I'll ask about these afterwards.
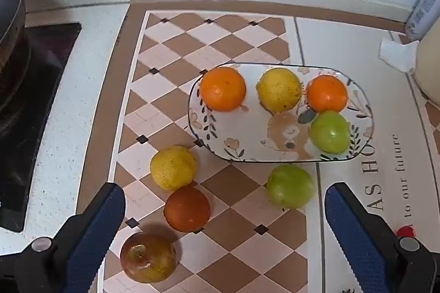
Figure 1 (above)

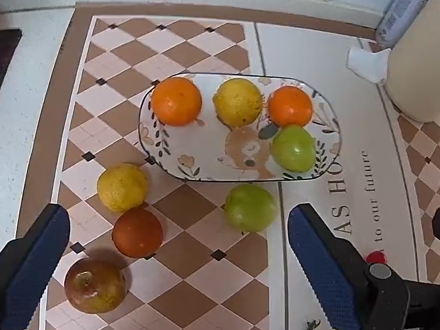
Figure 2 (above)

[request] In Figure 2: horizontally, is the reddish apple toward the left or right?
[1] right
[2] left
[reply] 2
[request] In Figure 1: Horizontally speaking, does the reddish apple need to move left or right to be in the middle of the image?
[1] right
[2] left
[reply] 1
